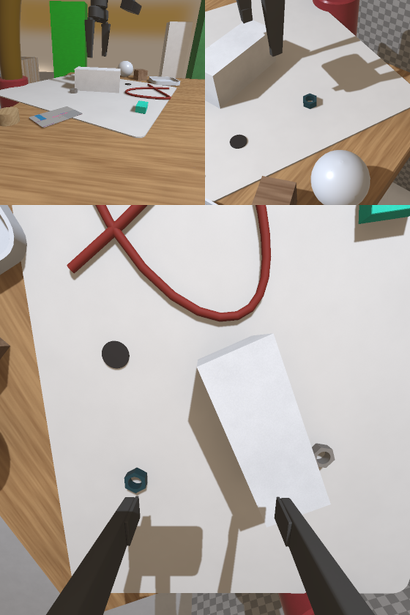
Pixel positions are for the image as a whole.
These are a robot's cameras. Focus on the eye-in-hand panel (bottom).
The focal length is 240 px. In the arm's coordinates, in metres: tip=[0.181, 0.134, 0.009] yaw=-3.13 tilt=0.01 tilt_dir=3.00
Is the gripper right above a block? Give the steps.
Block: at (263, 424)
Where the gripper would land: (205, 442)
Gap right in the picture ≈ 0.036 m
Gap up in the picture ≈ 0.041 m
Picture right, in the arm's axes = (cos(yaw), sin(yaw)) = (cos(-3.13), sin(-3.13)) = (-1.000, -0.012)
Picture up, in the arm's axes = (-sin(yaw), cos(yaw)) = (0.012, -1.000)
Move = gap right × picture right + gap up × picture up = 0.036 × (-1.000, -0.012) + 0.041 × (0.012, -1.000) = (-0.036, -0.041) m
Goal = tip + move = (0.181, 0.134) + (-0.036, -0.041) = (0.145, 0.093) m
Distance to move = √((-0.036)² + (-0.041)²) = 0.055 m
Lined up (within 0.02 m)? 0.055 ≥ 0.02, so no
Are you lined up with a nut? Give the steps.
Nut: at (133, 485)
Where the gripper would land: (205, 442)
Gap right in the picture ≈ -0.069 m
Gap up in the picture ≈ -0.042 m
Picture right, in the arm's axes = (cos(yaw), sin(yaw)) = (cos(-3.13), sin(-3.13)) = (-1.000, -0.012)
Picture up, in the arm's axes = (-sin(yaw), cos(yaw)) = (0.012, -1.000)
Move = gap right × picture right + gap up × picture up = -0.069 × (-1.000, -0.012) + (-0.042) × (0.012, -1.000) = (0.068, 0.043) m
Goal = tip + move = (0.181, 0.134) + (0.068, 0.043) = (0.249, 0.177) m
Distance to move = √(0.068² + 0.043²) = 0.080 m
Lined up (within 0.02 m)? 0.080 ≥ 0.02, so no
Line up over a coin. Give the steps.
Coin: at (115, 354)
Where the gripper would land: (205, 442)
Gap right in the picture ≈ -0.076 m
Gap up in the picture ≈ 0.081 m
Picture right, in the arm's axes = (cos(yaw), sin(yaw)) = (cos(-3.13), sin(-3.13)) = (-1.000, -0.012)
Picture up, in the arm's axes = (-sin(yaw), cos(yaw)) = (0.012, -1.000)
Move = gap right × picture right + gap up × picture up = -0.076 × (-1.000, -0.012) + 0.081 × (0.012, -1.000) = (0.077, -0.080) m
Goal = tip + move = (0.181, 0.134) + (0.077, -0.080) = (0.258, 0.054) m
Distance to move = √(0.077² + (-0.080)²) = 0.111 m
Lined up before moving (within 0.02 m)? 0.111 ≥ 0.02, so no
